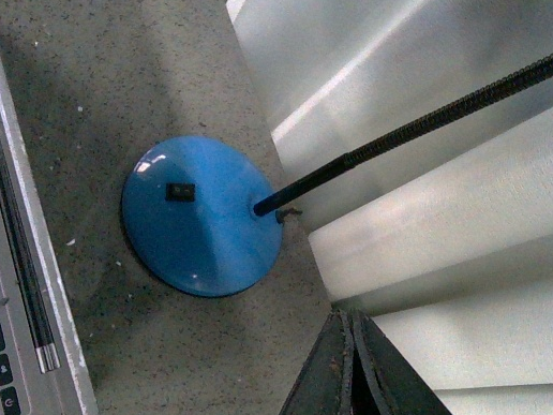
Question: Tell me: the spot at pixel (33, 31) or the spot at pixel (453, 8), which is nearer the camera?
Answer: The spot at pixel (453, 8).

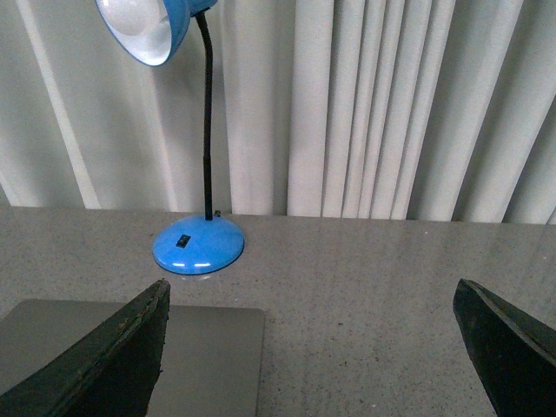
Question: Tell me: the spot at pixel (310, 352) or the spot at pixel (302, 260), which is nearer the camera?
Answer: The spot at pixel (310, 352).

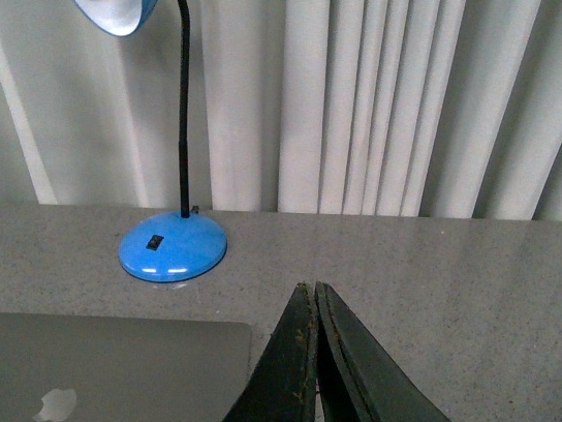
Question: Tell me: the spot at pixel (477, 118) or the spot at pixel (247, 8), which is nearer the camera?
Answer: The spot at pixel (247, 8).

